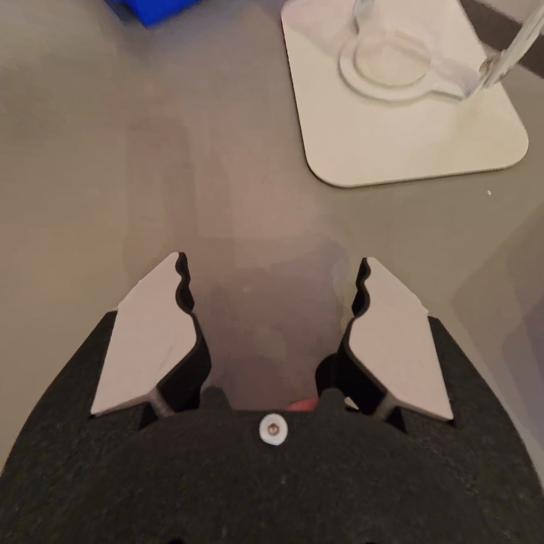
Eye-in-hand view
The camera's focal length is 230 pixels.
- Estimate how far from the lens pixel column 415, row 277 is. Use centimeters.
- 15.3 centimeters
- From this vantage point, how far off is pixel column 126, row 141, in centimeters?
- 19.7 centimeters
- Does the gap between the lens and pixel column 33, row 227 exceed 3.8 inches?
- Yes
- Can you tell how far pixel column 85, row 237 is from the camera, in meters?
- 0.173 meters
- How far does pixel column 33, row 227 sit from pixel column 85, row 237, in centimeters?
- 4.5 centimeters
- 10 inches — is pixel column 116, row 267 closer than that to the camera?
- Yes
